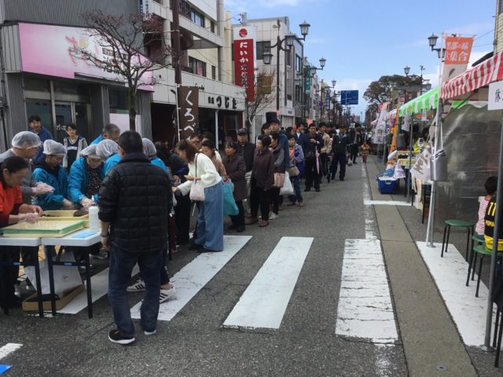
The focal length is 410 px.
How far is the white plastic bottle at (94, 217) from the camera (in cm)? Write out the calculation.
Opposite edges: (93, 205), (94, 230)
Actual span ≈ 25.3 cm
Span in pixels = sqrt((94 - 93)^2 + (230 - 205)^2) = 25 px
Distance from the camera = focal length * actual span / span in pixels = 410 * 25.3 / 25 = 414.9 cm
